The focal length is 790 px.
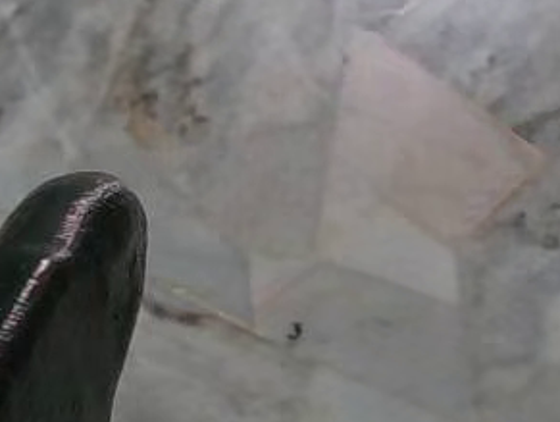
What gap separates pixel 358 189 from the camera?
0.933m

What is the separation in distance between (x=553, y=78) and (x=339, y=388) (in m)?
0.545

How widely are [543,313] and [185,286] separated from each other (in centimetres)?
39.6

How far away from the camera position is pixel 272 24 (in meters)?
1.089

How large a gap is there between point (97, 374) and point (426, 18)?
3.577 ft

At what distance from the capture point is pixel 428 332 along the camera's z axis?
83.4 centimetres

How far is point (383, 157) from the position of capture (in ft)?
3.156

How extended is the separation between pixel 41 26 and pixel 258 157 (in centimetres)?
36.9

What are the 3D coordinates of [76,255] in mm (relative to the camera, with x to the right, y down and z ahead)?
(-20, 4, 80)

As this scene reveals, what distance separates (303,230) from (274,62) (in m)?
0.268

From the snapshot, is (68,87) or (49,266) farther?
(68,87)

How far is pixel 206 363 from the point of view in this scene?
2.668 ft

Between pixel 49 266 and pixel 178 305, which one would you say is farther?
pixel 178 305

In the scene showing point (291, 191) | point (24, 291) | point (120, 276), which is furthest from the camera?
point (291, 191)

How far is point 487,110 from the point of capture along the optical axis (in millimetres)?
1011

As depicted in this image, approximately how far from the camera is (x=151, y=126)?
979mm

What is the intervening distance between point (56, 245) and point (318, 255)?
2.652 feet

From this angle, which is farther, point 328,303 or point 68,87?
point 68,87

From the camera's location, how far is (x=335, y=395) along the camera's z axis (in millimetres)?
796

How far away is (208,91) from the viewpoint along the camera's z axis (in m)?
1.015

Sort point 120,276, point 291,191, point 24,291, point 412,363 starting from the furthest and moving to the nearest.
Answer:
point 291,191 → point 412,363 → point 120,276 → point 24,291

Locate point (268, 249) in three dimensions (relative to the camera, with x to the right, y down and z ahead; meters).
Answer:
(-0.012, 0.044, 0.887)

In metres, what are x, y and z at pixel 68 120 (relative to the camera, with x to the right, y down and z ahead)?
(-0.260, -0.112, 0.982)
